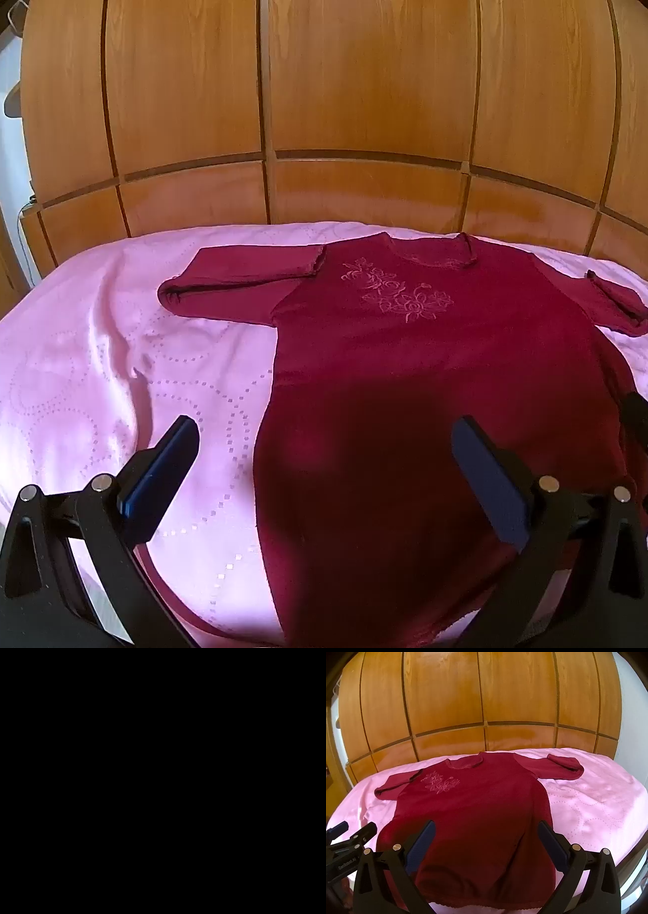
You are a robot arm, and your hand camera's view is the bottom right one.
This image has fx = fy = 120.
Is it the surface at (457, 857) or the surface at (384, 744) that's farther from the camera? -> The surface at (384, 744).
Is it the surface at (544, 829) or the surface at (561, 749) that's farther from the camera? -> The surface at (561, 749).
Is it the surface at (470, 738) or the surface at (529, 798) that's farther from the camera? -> The surface at (470, 738).
